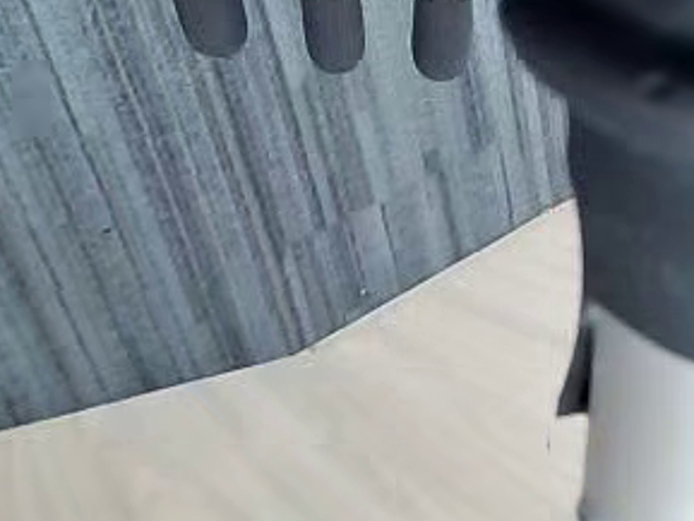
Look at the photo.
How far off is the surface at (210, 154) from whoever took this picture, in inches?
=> It's about 27.2 in away.
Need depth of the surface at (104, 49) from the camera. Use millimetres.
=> Roughly 621 mm from the viewpoint.
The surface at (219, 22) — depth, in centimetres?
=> The surface at (219, 22) sits about 15.2 cm away.
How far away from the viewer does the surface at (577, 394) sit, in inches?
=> 2.5 in.
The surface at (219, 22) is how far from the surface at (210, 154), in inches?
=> About 21.7 in.
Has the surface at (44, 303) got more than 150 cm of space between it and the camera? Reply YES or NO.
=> NO.
